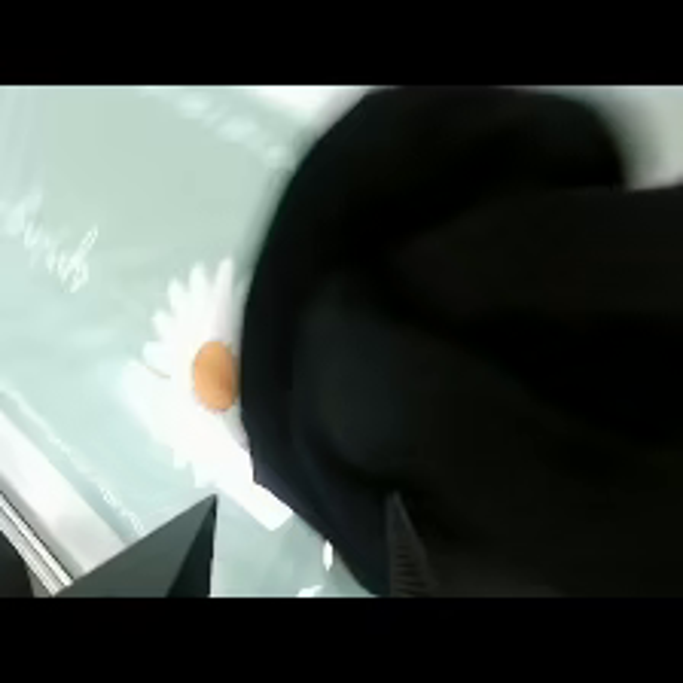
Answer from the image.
What distance is there between the surface at <153, 343> and the surface at <205, 489>, in cm? Roughly is fine. Use a full sentence. -> Going straight from the surface at <153, 343> to the surface at <205, 489> covers 10 centimetres.
From where this photo was taken, how far away is the surface at <190, 516>, in cm? Roughly is fine. Tell me briefly. -> The depth at the surface at <190, 516> is 17 centimetres.
what is distance of the surface at <102, 397> to the camera
[cm] Roughly is fine. Use a full sentence. -> From the viewpoint of this photo, the surface at <102, 397> is 47 centimetres away.
From where this photo was taken, how far away is the surface at <205, 489>, in cm? Roughly is fine. Use a full sentence. -> The camera sees the surface at <205, 489> at a depth of 41 centimetres.
What's the depth of the surface at <153, 343> in this frame, in cm? Roughly is fine. Use a full sentence. -> In camera coordinates, the surface at <153, 343> has a depth of 43 centimetres.
Find out if the surface at <47, 126> is farther than 20 centimetres from the camera
(Y/N) -> Y.
